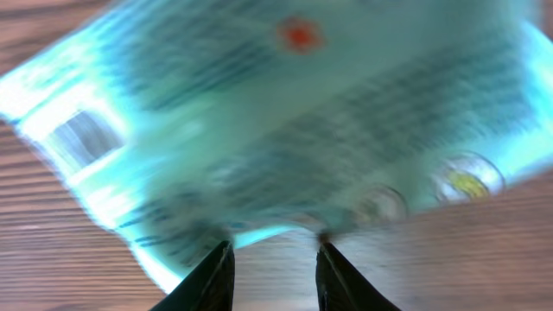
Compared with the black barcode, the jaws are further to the right in the image.
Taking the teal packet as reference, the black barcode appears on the left side in the photo.
